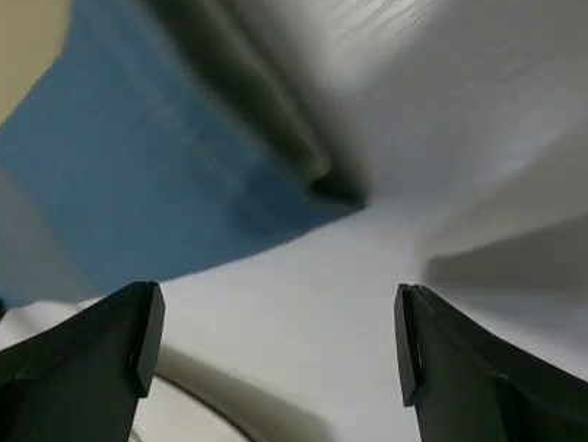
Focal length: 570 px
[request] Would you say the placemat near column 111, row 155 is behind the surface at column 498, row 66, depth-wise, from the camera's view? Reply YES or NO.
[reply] YES
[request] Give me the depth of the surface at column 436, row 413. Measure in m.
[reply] 0.116 m
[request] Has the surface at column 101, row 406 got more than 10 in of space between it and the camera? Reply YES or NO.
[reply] NO
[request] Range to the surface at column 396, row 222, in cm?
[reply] 14.4 cm
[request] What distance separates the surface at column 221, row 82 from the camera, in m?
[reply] 0.149 m
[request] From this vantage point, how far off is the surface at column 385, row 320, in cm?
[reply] 17.3 cm
